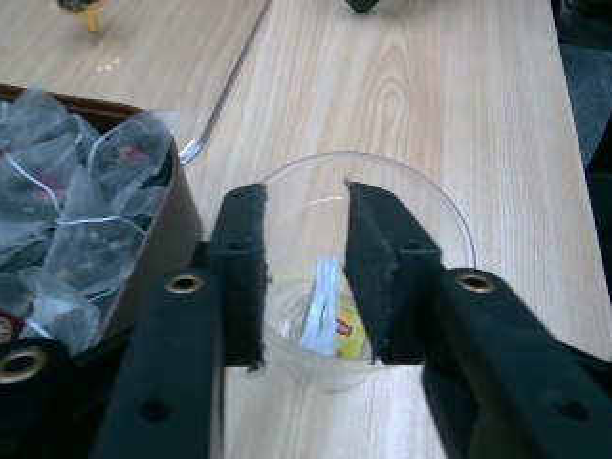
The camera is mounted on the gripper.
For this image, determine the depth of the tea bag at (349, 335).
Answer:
Around 7.8 inches.
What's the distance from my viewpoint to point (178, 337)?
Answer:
Around 2.5 inches.
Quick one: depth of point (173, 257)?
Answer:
Around 7.2 inches.
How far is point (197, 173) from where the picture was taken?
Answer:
Around 10.0 inches.
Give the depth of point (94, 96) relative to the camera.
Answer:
Around 11.3 inches.
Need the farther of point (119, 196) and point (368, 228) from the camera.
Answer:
Point (119, 196).
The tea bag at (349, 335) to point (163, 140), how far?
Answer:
Around 4.9 inches.
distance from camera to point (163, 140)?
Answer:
Around 7.1 inches.
